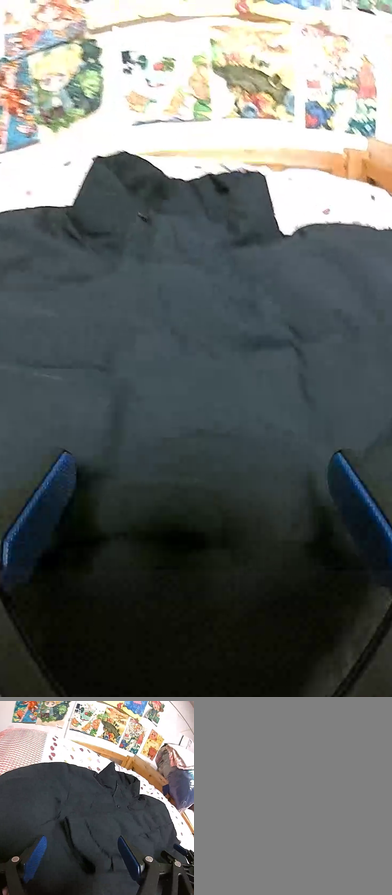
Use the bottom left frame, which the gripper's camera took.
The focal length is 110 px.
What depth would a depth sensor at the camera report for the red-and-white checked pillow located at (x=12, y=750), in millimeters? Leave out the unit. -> 236
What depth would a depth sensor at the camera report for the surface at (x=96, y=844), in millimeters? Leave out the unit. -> 185
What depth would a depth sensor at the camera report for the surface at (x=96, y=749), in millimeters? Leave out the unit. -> 994
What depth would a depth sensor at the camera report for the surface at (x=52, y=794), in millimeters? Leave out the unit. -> 224
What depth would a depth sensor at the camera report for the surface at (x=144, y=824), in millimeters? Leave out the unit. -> 323
